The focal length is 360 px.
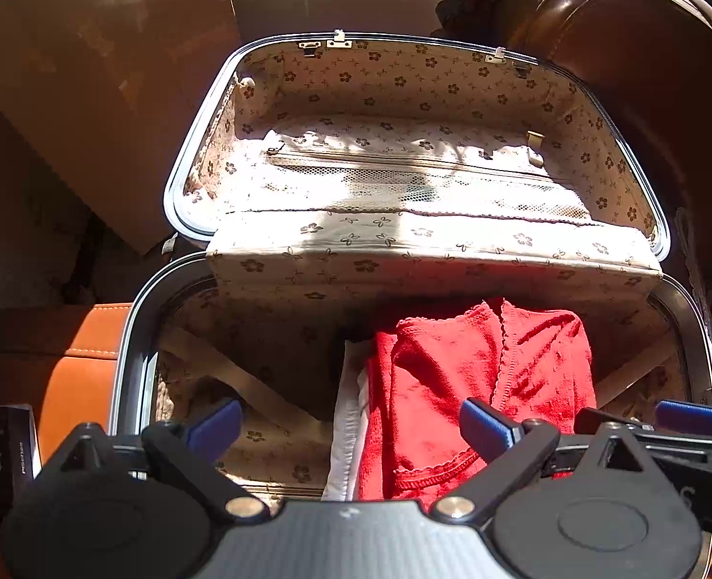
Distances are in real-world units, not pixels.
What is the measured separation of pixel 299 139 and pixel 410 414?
13.73 inches

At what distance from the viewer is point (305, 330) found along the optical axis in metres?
0.314

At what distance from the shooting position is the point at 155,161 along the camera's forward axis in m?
0.736

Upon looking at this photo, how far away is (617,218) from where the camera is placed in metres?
0.342

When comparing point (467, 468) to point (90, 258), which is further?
point (90, 258)

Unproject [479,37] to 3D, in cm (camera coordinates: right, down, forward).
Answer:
(22.4, -46.6, 51.2)

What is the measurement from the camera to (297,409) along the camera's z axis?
0.278m

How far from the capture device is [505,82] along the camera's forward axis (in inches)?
16.76

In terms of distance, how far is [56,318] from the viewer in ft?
1.214

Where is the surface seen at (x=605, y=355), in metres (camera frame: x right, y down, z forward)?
(0.253, 0.062, 0.295)

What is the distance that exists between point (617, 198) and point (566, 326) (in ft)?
0.787

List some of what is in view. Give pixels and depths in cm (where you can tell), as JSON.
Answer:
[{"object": "folded red knit garment", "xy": [483, 367], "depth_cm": 21.7}, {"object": "suitcase lid", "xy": [425, 139], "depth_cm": 41.8}, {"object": "orange leather seat", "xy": [81, 362], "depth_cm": 33.3}, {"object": "dark box", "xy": [8, 454]}, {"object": "open suitcase", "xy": [127, 337], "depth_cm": 20.6}]

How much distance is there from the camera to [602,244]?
24.7cm

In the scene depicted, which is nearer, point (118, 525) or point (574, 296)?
point (118, 525)

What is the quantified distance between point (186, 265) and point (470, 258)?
193mm

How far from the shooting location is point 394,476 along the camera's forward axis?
0.183 meters

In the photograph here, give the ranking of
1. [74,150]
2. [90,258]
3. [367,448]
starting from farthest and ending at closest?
[90,258] → [74,150] → [367,448]

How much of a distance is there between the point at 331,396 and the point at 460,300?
0.138m
